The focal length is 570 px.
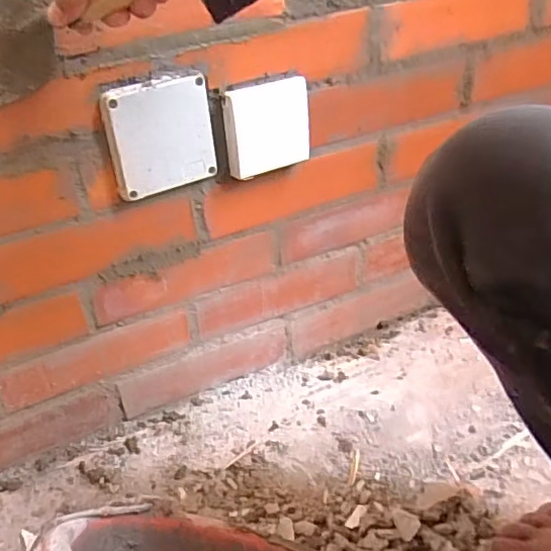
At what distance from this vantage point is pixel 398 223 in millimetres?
772

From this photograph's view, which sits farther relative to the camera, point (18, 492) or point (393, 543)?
point (18, 492)

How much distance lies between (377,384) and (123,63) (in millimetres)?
476

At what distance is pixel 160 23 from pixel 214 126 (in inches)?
4.30

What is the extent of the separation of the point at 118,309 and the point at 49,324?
0.256 feet

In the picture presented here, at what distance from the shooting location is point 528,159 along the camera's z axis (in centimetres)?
32.7

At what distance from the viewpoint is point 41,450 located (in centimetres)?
64.0

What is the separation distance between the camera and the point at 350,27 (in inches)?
24.58

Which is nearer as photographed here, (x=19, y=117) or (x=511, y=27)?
(x=19, y=117)

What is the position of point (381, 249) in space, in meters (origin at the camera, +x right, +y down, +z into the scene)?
(0.136, -0.033, 0.780)

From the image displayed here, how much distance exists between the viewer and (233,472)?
0.605 m

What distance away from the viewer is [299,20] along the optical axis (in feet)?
1.993

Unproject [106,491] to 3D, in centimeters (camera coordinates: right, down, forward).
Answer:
(-18.5, 23.7, 58.9)

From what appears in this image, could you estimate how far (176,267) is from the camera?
0.631 meters

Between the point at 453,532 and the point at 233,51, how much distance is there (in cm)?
49.9

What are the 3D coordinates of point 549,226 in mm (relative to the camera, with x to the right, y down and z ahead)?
(141, -24, 323)

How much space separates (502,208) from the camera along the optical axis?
12.85 inches

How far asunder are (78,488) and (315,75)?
1.694ft

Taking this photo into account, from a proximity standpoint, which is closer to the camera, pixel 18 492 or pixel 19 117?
pixel 19 117

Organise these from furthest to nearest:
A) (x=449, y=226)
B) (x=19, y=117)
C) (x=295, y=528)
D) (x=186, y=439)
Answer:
(x=186, y=439) > (x=295, y=528) > (x=19, y=117) > (x=449, y=226)

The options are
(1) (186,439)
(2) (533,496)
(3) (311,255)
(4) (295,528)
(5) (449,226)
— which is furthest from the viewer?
(3) (311,255)

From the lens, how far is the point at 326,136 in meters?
0.667

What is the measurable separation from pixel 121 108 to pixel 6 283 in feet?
0.668
